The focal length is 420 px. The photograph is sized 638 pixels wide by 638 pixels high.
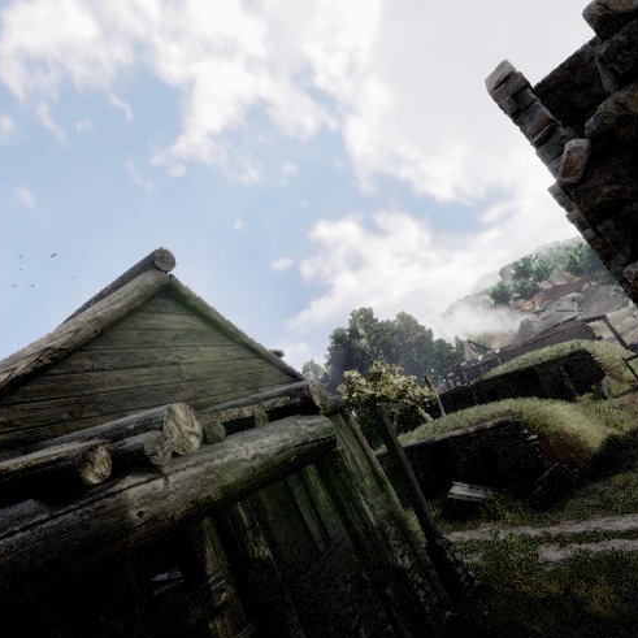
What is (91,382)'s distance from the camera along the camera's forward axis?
5.47m

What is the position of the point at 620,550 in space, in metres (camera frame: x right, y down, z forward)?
(6.73, 5.16, 9.92)

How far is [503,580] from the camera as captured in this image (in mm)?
10463

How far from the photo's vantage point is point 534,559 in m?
10.8

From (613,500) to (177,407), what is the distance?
568 inches

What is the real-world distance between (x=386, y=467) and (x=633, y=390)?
15599mm

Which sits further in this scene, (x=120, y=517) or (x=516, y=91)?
(x=516, y=91)

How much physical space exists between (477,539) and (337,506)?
426 inches

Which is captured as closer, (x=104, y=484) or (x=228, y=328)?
(x=104, y=484)

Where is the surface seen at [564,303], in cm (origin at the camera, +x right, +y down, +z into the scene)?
(3020, -208, 5291)

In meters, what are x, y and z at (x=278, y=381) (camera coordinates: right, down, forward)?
(-0.90, 1.33, 9.04)

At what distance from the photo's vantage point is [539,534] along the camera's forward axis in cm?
1260

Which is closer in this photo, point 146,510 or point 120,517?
point 120,517

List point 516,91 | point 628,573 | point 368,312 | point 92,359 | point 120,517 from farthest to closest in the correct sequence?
1. point 368,312
2. point 628,573
3. point 516,91
4. point 92,359
5. point 120,517

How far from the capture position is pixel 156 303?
6908 mm

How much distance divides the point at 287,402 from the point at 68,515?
9.92ft

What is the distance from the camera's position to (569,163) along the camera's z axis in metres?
3.62

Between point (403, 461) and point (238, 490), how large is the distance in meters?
8.58

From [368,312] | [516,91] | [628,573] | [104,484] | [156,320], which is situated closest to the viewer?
[104,484]

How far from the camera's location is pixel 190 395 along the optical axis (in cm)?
683

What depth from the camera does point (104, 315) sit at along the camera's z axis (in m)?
5.79

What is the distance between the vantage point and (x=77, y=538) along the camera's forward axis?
241cm

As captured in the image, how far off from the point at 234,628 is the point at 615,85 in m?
7.11
